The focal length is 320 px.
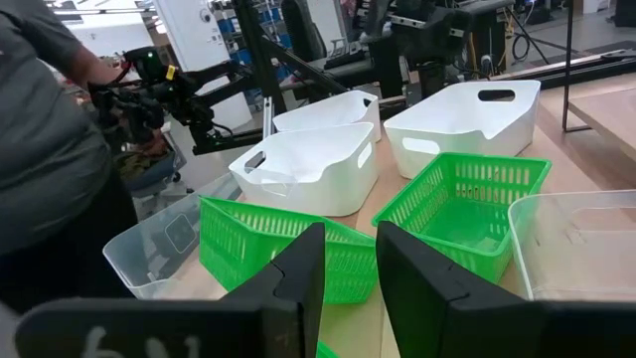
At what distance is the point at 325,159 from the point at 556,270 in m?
0.369

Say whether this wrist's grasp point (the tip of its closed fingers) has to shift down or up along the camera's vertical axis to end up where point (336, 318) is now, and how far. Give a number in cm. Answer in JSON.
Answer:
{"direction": "down", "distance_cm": 10.3}

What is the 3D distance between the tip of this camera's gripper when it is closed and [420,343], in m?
0.044

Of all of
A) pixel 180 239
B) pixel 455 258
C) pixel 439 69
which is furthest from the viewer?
pixel 439 69

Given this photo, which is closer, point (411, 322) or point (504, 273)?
point (411, 322)

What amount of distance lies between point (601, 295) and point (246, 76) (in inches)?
34.60

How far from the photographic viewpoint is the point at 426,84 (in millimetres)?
664

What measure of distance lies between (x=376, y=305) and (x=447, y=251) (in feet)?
0.264

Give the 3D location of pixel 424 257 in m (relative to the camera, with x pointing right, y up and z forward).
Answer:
(0.025, -0.018, 0.076)

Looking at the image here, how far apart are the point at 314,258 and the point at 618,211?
369mm

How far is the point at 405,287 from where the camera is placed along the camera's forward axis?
78mm

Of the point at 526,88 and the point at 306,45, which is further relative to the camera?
the point at 306,45

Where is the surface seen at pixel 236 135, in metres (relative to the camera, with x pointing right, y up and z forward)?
(-0.234, 0.126, 0.908)

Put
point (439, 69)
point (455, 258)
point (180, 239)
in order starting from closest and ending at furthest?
point (455, 258) < point (180, 239) < point (439, 69)

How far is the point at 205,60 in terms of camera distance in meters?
3.271

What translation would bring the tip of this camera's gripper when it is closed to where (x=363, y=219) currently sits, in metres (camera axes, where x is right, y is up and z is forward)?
(0.046, -0.031, 0.302)

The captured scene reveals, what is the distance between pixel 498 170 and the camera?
346 mm

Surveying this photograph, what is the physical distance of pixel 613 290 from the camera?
0.238 m

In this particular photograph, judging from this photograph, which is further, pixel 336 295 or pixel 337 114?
pixel 337 114

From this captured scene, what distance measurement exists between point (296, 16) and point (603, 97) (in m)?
1.531

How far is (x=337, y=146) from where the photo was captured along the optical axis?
1.766 ft

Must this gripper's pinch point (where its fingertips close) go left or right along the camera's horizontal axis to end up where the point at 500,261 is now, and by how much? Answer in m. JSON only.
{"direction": "right", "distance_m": 0.126}

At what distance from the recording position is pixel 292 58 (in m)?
0.745

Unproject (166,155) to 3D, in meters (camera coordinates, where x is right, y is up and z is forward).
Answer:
(-1.119, 0.182, 2.352)

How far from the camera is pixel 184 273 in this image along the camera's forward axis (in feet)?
1.325

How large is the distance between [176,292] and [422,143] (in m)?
0.356

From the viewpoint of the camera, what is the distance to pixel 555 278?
0.854 ft
